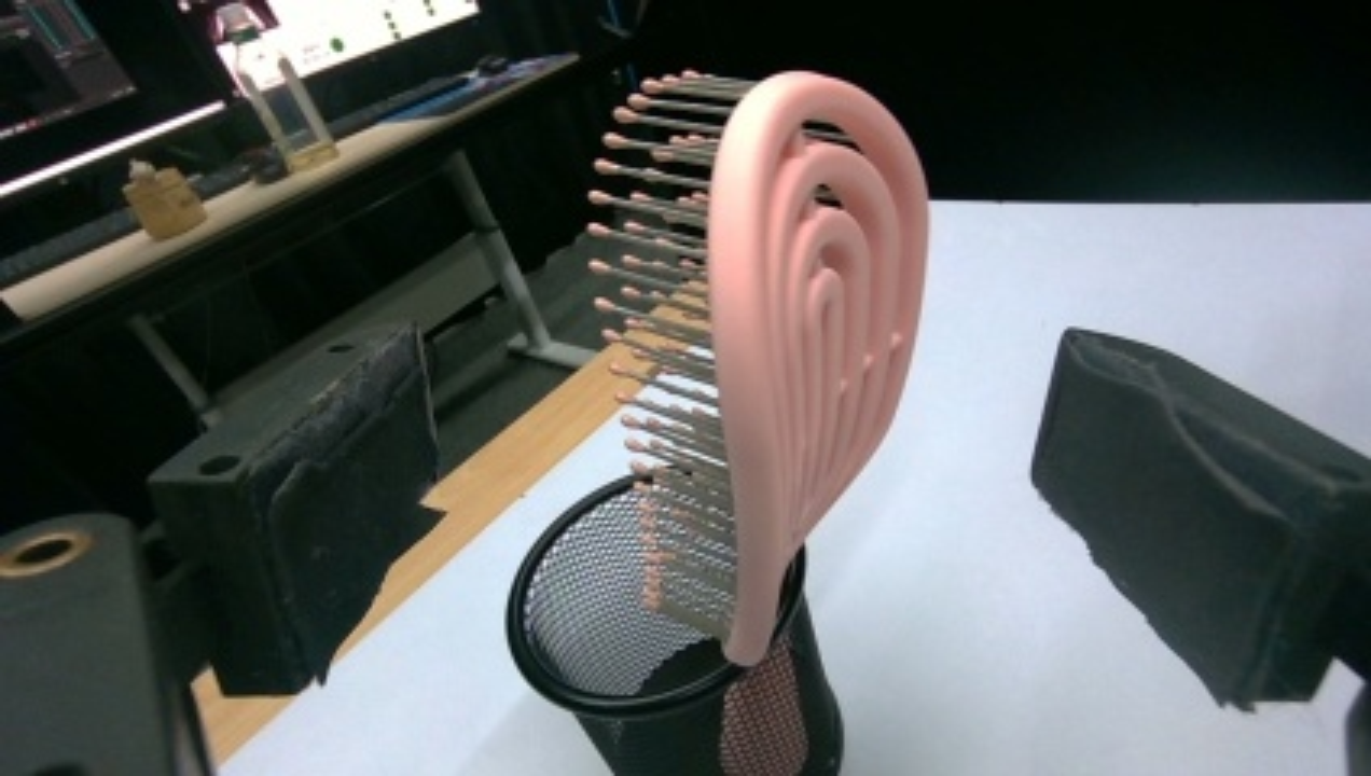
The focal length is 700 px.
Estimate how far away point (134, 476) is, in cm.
132.3
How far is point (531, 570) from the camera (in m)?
0.217
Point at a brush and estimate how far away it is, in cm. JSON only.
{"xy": [767, 218], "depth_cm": 9.1}
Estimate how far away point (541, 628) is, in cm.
21.4
